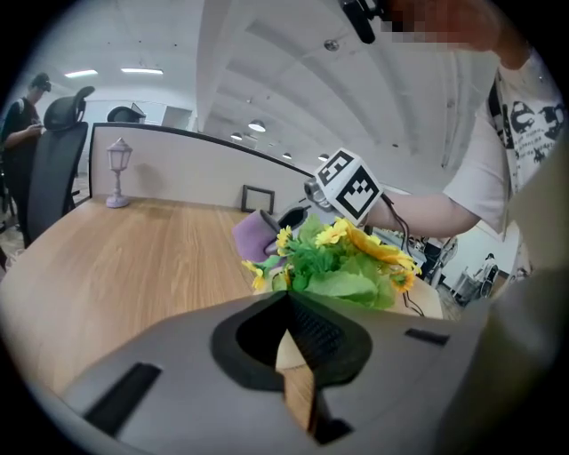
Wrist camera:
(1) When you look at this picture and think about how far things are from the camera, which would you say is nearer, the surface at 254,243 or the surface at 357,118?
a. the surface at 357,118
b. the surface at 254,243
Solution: b.
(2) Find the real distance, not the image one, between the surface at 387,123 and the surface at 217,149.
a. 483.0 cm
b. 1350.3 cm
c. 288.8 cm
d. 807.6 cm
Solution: a.
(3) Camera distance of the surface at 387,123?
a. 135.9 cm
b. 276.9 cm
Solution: b.
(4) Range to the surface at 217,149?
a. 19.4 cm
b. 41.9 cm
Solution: b.
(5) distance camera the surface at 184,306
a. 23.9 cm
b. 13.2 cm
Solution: b.
